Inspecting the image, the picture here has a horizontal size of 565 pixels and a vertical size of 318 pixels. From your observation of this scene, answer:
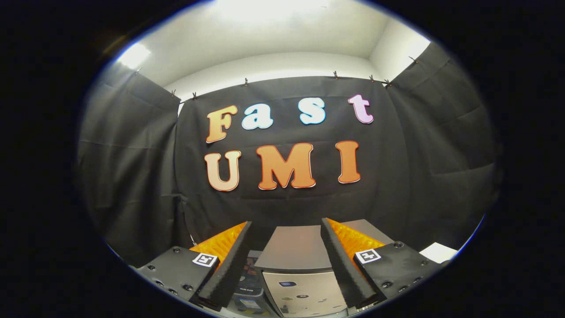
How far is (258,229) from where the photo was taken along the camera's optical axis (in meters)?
0.856

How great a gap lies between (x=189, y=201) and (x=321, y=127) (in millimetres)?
1180

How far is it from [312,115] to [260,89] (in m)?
0.521

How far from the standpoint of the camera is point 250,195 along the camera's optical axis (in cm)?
89.8

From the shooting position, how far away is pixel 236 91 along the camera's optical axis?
1.055 m

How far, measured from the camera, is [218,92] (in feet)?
3.540

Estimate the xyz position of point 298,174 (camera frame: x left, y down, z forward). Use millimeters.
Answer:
(-75, 95, 889)

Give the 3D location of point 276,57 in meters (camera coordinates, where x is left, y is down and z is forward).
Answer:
(0.109, -1.341, 1.181)

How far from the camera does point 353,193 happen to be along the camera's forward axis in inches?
33.01

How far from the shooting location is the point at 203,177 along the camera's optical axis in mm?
949

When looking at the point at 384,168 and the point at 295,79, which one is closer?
the point at 384,168

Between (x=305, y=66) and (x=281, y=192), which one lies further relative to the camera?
(x=305, y=66)

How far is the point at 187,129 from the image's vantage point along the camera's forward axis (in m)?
0.998

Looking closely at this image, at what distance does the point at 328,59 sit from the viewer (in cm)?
112.1

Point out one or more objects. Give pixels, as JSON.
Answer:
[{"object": "washing machine", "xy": [304, 291]}, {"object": "grey top lid", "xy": [294, 247]}]

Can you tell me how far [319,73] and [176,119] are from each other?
1454 millimetres

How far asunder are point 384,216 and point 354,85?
1.244 metres
